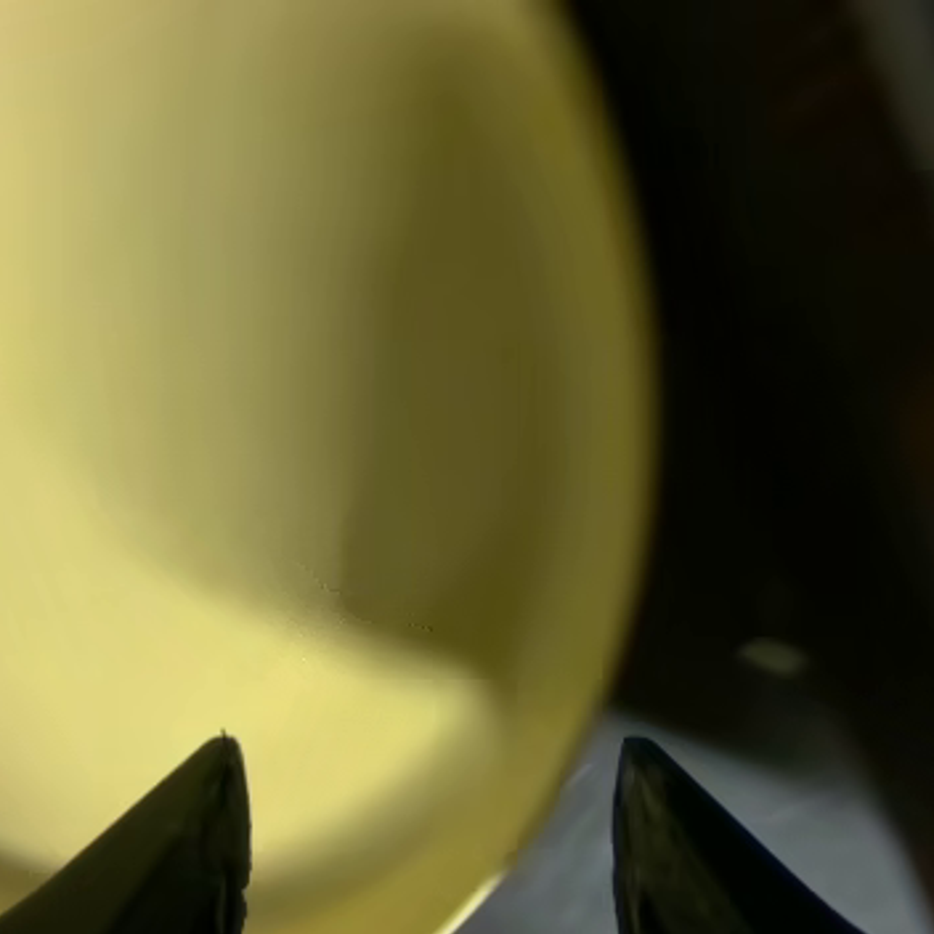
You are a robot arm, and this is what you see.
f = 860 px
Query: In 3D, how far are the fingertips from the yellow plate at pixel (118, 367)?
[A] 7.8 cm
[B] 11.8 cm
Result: A
